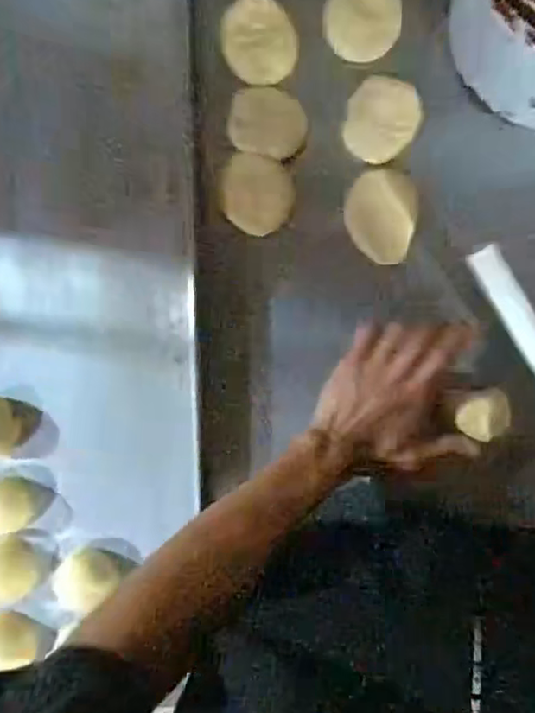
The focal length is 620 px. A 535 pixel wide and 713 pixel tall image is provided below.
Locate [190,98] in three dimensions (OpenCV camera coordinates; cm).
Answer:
(-6.8, -22.9, 56.8)

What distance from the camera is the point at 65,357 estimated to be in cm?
60.1

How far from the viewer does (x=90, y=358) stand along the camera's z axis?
0.60 metres

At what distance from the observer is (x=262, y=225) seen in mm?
575

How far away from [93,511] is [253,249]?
29.1 cm

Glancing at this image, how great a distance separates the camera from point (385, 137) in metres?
0.56

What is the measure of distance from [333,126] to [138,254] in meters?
0.21

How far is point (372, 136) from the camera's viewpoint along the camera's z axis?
1.843ft

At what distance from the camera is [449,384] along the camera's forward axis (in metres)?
0.52

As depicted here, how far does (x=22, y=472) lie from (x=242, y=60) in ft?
1.42

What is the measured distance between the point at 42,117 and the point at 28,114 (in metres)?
0.01

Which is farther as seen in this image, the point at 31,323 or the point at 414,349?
the point at 31,323

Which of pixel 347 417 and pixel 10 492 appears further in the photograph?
pixel 10 492

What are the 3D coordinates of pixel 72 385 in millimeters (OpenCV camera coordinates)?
(-185, 27, 602)

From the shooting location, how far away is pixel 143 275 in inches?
23.25

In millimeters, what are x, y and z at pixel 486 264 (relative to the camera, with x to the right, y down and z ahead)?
(158, -67, 447)

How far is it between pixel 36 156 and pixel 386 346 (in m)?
0.38

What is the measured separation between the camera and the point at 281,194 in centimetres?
57.6

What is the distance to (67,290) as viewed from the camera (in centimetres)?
60.3

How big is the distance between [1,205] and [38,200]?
0.04 m
